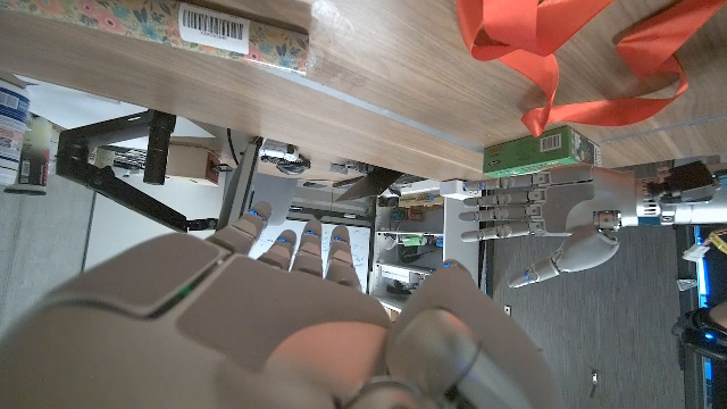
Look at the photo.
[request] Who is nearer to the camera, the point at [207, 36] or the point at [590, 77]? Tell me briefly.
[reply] The point at [207, 36] is the nearer one.
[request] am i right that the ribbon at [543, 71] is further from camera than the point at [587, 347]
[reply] No.
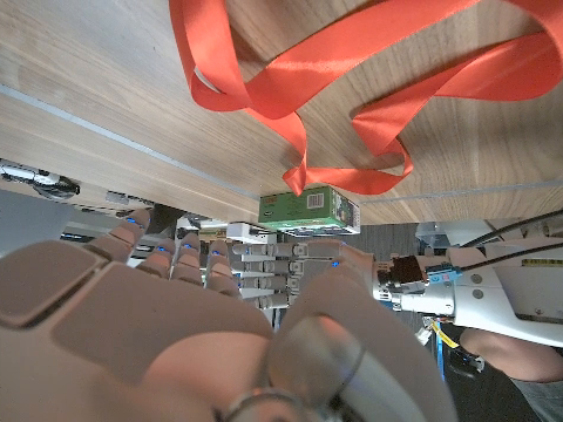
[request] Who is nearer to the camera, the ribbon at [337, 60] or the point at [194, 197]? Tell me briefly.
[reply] The ribbon at [337, 60] is the nearer one.
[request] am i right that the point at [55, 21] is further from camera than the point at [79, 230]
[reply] No.
